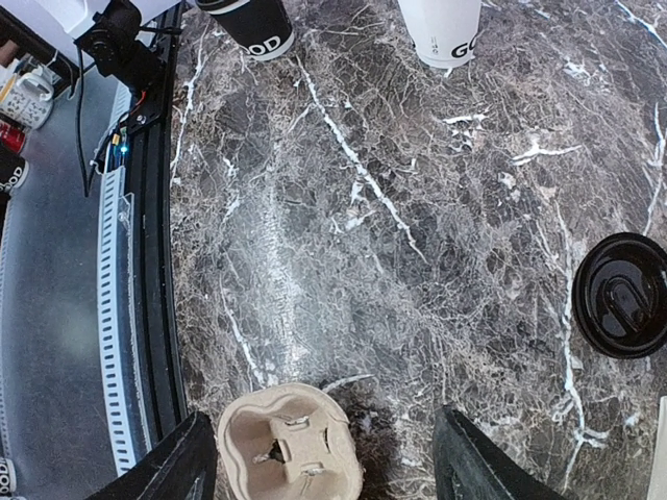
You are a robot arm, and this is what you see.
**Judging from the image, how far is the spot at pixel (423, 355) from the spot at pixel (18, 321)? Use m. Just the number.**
0.613

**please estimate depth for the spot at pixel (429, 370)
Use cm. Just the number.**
24.8

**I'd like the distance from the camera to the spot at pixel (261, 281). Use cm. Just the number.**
31.1

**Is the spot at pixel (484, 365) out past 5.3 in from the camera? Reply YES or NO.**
YES

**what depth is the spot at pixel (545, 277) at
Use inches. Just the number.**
9.3

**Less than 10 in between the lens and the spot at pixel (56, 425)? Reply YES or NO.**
NO

